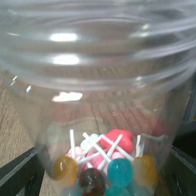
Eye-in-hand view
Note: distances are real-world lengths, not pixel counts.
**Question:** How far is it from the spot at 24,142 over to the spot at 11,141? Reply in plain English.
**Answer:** In the real scene, the spot at 24,142 and the spot at 11,141 are separated by 1.4 centimeters, point to point.

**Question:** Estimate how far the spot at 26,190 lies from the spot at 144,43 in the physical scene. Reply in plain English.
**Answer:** A string stretched from the spot at 144,43 to the spot at 26,190 would measure 19.9 centimeters.

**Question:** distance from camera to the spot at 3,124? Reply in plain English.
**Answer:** The camera sees the spot at 3,124 at a depth of 17.8 centimeters.

